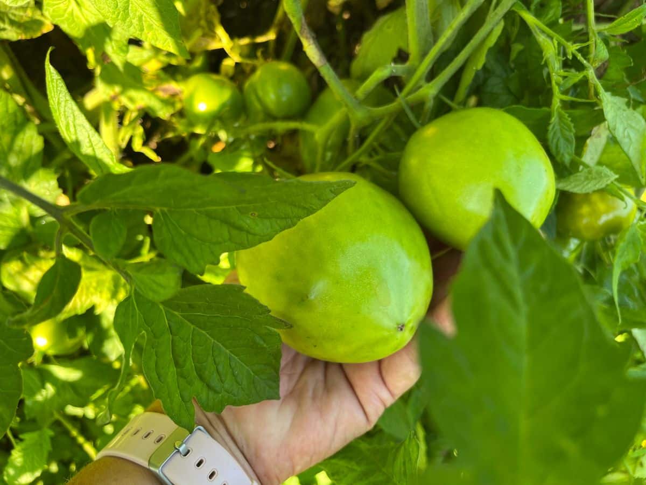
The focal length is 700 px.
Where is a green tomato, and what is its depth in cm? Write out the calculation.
Position in the image: (344, 275)
Edge pixels: (262, 303), (427, 246)
Size in the image = √((427 - 262)² + (303 - 246)²) = 175 px
Real size ≈ 8.0 cm
Depth = focal length · real size / size in the image = 700 · 8.0 / 175 = 32.0 cm
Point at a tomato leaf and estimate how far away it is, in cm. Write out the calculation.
Position in the image: (210, 209)
Edge pixels: (78, 197), (348, 187)
Size in the image = √((348 - 78)² + (197 - 187)²) = 270 px
Real size ≈ 9.9 cm
Depth = focal length · real size / size in the image = 700 · 9.9 / 270 = 25.7 cm
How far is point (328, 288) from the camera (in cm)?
31.6
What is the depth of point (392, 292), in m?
0.322
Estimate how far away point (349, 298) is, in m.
0.318
